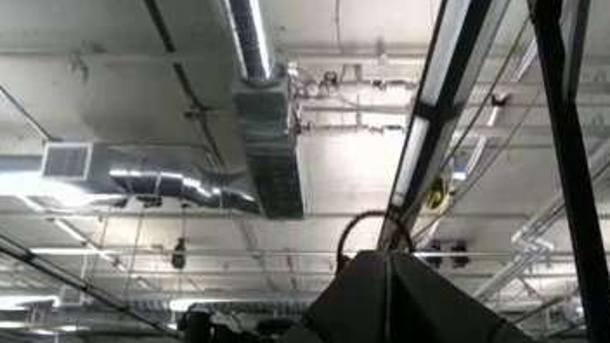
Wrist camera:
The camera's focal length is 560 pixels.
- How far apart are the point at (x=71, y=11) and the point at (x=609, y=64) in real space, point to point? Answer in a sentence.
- The estimated distance from the point at (x=609, y=64) to the point at (x=71, y=11) is 2.42 m.
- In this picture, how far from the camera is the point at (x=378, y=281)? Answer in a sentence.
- The point at (x=378, y=281) sits 0.09 m from the camera.
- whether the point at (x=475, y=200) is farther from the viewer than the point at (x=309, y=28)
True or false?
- true
